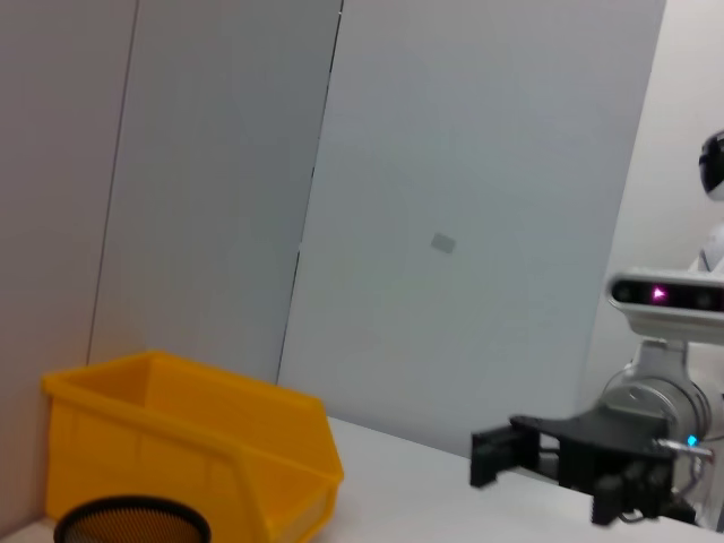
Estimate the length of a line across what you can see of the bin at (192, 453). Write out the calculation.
Physical size ≈ 23.5 cm
Edge pixels: (48, 447), (335, 447)
Size in the image = 335 - 48 = 287 px
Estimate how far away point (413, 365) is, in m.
0.96
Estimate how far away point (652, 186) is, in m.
2.71
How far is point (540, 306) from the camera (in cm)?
90.3
